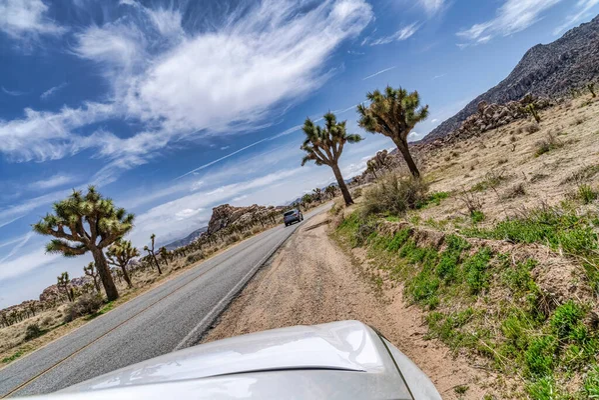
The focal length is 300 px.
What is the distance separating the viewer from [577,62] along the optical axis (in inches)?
2960

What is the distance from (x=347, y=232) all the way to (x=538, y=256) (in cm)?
981

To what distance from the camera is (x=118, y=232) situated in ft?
63.6

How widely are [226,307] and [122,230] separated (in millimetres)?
15995

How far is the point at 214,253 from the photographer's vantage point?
2938 centimetres

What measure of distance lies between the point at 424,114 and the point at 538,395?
20147 mm

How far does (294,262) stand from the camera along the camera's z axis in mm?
10273

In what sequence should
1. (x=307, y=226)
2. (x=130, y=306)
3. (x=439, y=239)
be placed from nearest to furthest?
1. (x=439, y=239)
2. (x=130, y=306)
3. (x=307, y=226)

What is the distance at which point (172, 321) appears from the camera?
7.16 metres

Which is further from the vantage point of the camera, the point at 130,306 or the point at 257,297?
the point at 130,306

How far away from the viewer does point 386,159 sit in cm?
6919

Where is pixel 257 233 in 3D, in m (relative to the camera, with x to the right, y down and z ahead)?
(-5.31, 4.19, 37.69)

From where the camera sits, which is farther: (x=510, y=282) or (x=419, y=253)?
(x=419, y=253)

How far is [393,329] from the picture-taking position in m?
4.25

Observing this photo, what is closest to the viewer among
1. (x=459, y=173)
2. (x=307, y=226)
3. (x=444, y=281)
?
(x=444, y=281)

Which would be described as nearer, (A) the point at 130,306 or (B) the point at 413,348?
(B) the point at 413,348

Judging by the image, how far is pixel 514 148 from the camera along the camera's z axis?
52.0ft

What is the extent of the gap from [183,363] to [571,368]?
2.79 m

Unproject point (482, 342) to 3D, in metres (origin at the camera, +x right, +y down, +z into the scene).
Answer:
(1.87, 1.45, 3.07)

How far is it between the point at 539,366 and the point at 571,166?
722 cm

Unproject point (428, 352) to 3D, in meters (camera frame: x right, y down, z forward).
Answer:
(1.50, 1.77, 3.50)

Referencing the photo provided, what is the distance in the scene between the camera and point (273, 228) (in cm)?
3712

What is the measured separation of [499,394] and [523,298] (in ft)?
3.52
